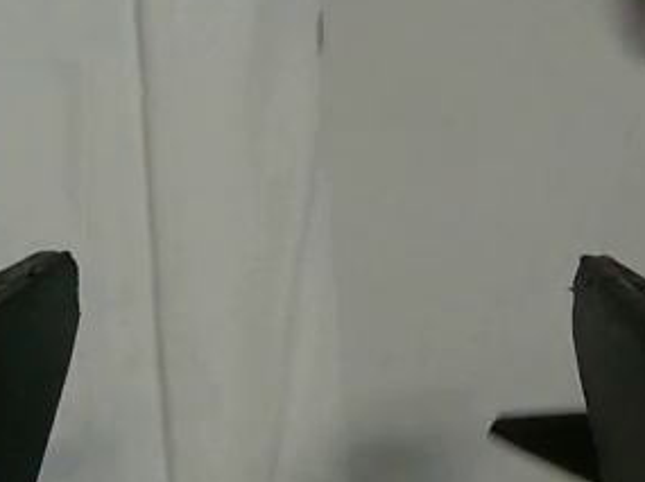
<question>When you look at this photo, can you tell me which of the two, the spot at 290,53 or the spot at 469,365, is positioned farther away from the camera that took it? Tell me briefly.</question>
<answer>the spot at 469,365</answer>
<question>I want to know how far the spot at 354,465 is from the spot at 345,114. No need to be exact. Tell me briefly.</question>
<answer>Around 18 cm.</answer>
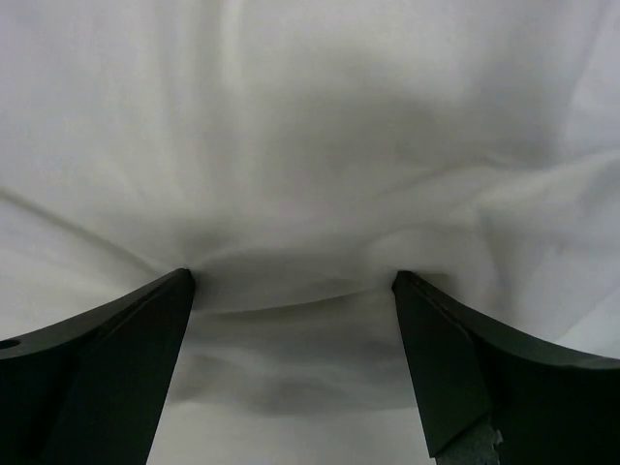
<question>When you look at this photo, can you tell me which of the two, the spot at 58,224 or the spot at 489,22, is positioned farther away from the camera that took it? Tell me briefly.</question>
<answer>the spot at 58,224</answer>
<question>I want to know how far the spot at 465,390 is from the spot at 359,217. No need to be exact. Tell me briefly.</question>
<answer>Around 7 cm.</answer>
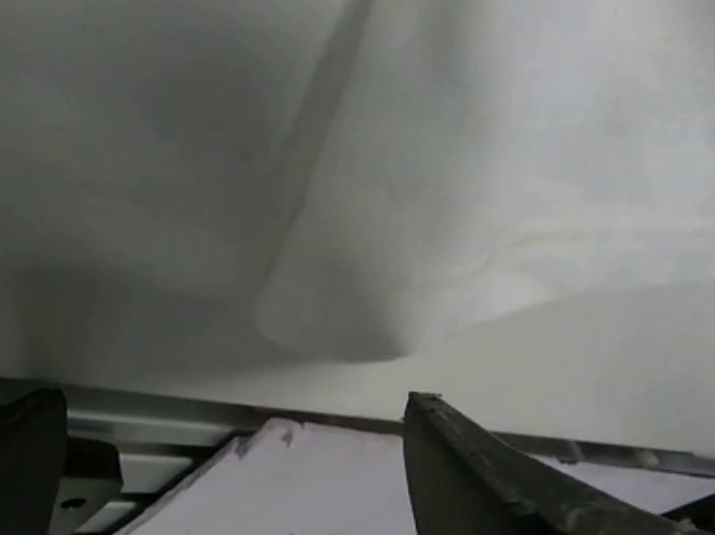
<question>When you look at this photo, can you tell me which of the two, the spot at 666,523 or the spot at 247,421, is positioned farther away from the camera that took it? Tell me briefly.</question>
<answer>the spot at 247,421</answer>
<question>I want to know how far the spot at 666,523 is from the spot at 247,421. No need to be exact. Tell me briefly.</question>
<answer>Around 11 cm.</answer>
